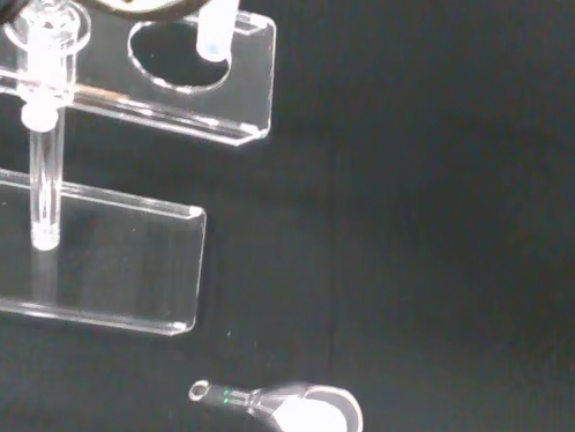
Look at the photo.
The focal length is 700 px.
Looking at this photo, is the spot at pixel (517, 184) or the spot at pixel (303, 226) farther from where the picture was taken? the spot at pixel (517, 184)
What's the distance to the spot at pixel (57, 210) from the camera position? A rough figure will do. approximately 43 centimeters
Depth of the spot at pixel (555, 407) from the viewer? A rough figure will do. approximately 50 centimeters
